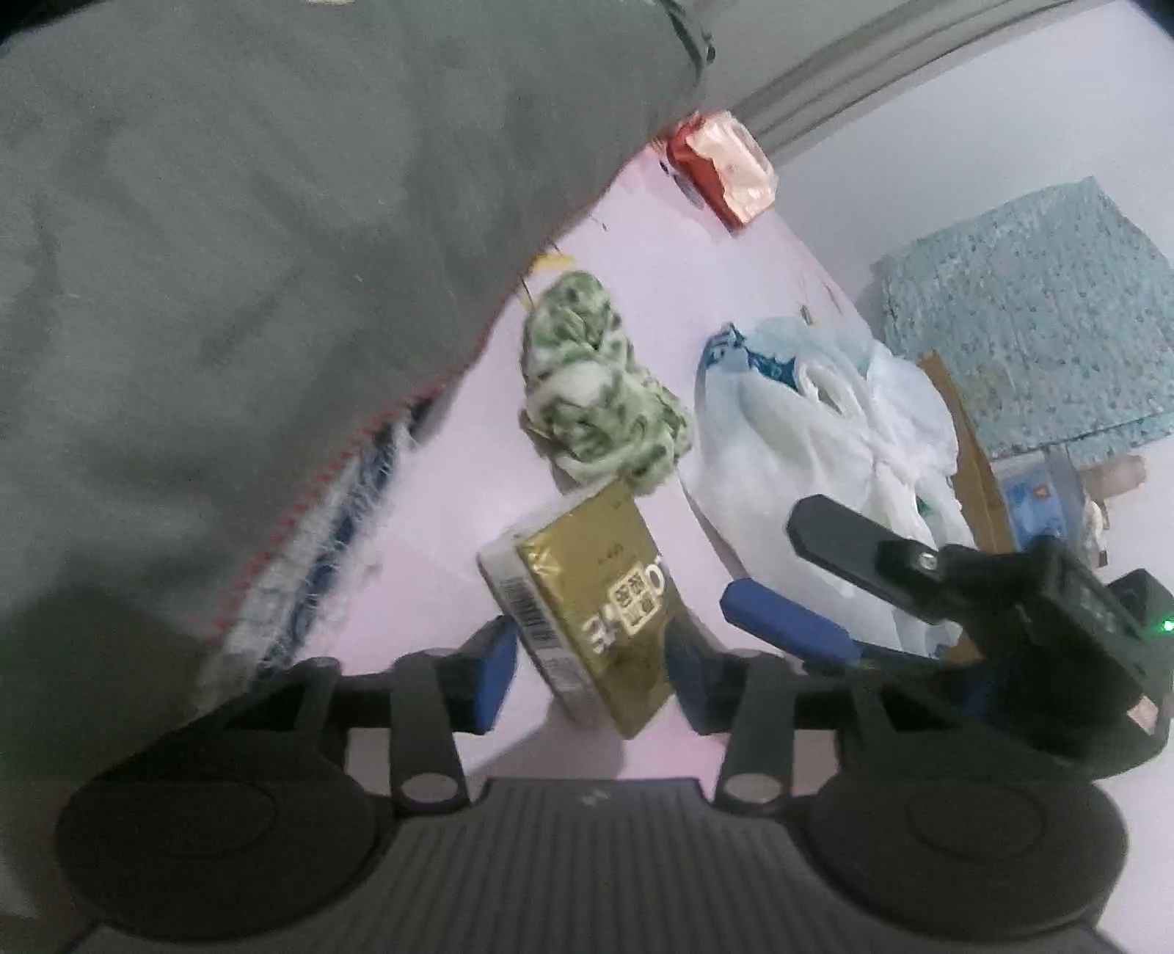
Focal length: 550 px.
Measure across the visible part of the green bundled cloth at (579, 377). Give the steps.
Actual span ≈ 8.4 cm
Edge pixels: (533, 308), (654, 488)
Apparent span = √((654 - 533)² + (488 - 308)²) = 217 px
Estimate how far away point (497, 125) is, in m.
0.146
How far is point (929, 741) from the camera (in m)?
0.062
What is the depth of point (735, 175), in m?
0.430
